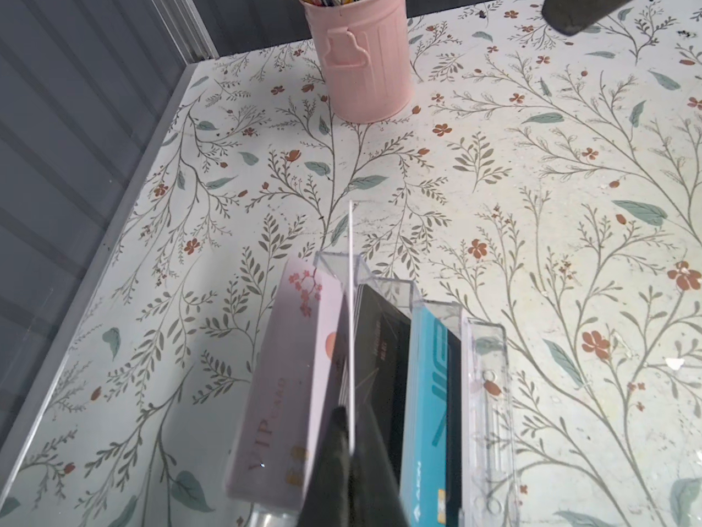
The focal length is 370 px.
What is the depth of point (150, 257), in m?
0.34
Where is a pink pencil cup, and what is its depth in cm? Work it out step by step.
Position in the image: (361, 30)
Opposite edges: (358, 1), (391, 116)
Apparent span = sqrt((391 - 358)**2 + (116 - 1)**2) = 120 px
Real span ~ 11.0 cm
Depth = focal length * real span / apparent span = 370 * 11.0 / 120 = 33.9 cm
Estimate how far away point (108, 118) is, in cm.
42.2
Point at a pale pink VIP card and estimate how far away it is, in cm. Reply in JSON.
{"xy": [273, 454], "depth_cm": 13.8}
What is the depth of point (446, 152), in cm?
34.2
